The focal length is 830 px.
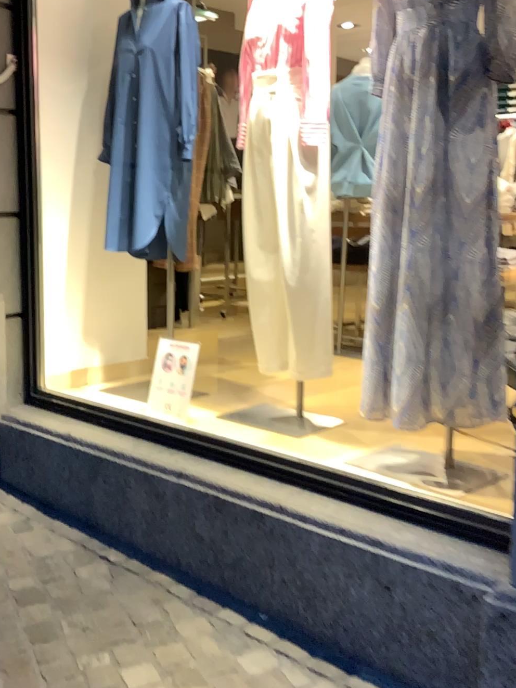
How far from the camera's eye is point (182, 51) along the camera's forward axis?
3.17 meters

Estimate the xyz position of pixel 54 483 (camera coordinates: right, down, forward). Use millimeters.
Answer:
(-756, 520, 3095)

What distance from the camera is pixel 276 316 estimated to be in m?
3.07

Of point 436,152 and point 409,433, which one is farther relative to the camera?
point 409,433

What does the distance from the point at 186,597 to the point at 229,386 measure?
1.22 meters

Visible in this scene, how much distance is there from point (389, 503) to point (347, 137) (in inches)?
102

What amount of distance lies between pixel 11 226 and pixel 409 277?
5.43ft

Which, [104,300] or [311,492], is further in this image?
[104,300]

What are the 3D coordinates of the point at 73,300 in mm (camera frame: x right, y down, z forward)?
(-812, -189, 3631)

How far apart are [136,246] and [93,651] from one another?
1.65 metres

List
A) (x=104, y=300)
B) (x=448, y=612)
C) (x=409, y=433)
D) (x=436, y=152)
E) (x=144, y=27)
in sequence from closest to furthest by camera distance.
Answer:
1. (x=448, y=612)
2. (x=436, y=152)
3. (x=409, y=433)
4. (x=144, y=27)
5. (x=104, y=300)

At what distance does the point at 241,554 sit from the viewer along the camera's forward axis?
2.50 metres

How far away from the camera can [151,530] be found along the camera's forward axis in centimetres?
277

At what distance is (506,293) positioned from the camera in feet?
6.34

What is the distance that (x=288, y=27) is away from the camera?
279 centimetres

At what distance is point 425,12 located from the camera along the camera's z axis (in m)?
2.32

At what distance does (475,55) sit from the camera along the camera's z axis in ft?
7.52

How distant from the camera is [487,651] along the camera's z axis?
197cm

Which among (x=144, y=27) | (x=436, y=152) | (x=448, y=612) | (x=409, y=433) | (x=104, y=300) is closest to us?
(x=448, y=612)

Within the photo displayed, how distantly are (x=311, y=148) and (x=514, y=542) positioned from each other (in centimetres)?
147

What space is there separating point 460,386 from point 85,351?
188cm

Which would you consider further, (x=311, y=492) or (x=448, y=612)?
(x=311, y=492)

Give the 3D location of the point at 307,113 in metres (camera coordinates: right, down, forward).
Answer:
(0.17, -0.78, 2.80)
